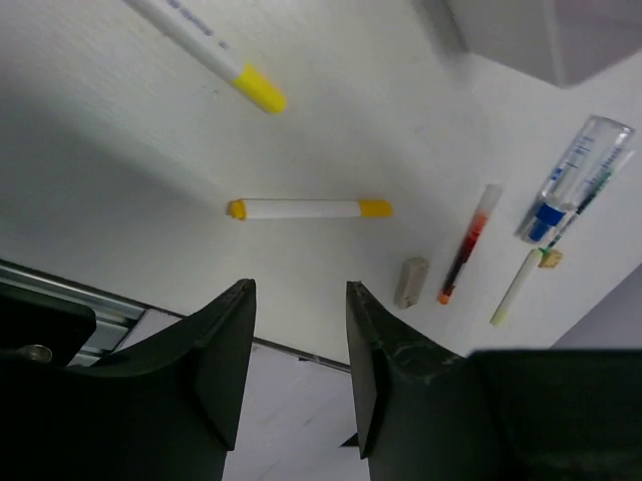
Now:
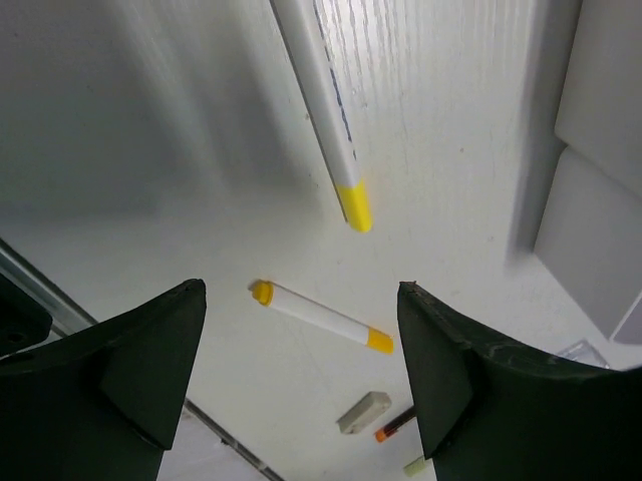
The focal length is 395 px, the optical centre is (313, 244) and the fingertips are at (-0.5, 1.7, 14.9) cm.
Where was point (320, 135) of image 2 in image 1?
[182, 43]
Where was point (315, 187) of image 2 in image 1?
[216, 95]
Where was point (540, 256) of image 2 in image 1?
[472, 49]
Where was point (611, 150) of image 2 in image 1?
out of view
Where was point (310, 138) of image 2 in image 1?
[180, 53]
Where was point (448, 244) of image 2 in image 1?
[374, 84]
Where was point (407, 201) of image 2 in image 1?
[303, 63]
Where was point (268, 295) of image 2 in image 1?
[242, 210]
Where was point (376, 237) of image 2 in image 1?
[299, 112]
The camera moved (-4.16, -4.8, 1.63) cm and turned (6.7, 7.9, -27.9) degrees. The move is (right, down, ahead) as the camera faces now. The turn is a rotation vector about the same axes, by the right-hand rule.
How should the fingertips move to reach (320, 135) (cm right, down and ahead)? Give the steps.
Match in image 1: (182, 43)
Lens distortion: small
Without the rotation = (182, 43) rotated by (-6.7, -7.9, 27.9) degrees = (229, 42)
Parallax in y = 42 - 135 = -93 px
Pixels from centre = 42 - 244 = -202 px
Depth = (focal length * move down - pixels from centre * move ahead) / parallax = (395 * (-4.8) - (-202) * 1.63) / (-93) = (-1896 - (-329.26)) / (-93) = -1566.74 / (-93) = 16.8 cm
Right of the camera = (x - centre x) * depth / focal length = (320 - 313) * 16.8 / 395 = 0.3 cm
Down from the camera = (y - centre y) * depth / focal length = (135 - 244) * 16.8 / 395 = -4.6 cm
From the fingertips = (right, down, depth) - fingertips = (0.3, -4.6, 16.8) - (-0.5, 1.7, 14.9) = (0.8, -6.3, 1.9) cm
Would the fingertips close on that exact spot? no
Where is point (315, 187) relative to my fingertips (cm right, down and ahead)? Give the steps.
Match in image 1: (216, 95)
Lens distortion: small
Without the rotation = (216, 95) rotated by (-6.7, -7.9, 27.9) degrees = (234, 100)
Parallax in y = 100 - 187 = -87 px
Pixels from centre = 100 - 244 = -144 px
Depth = (focal length * move down - pixels from centre * move ahead) / parallax = (395 * (-4.8) - (-144) * 1.63) / (-87) = (-1896 - (-234.72)) / (-87) = -1661.28 / (-87) = 19.1 cm
Right of the camera = (x - centre x) * depth / focal length = (315 - 313) * 19.1 / 395 = 0.1 cm
Down from the camera = (y - centre y) * depth / focal length = (187 - 244) * 19.1 / 395 = -2.8 cm
From the fingertips = (right, down, depth) - fingertips = (0.1, -2.8, 19.1) - (-0.5, 1.7, 14.9) = (0.6, -4.5, 4.2) cm
Would the fingertips close on that exact spot? no
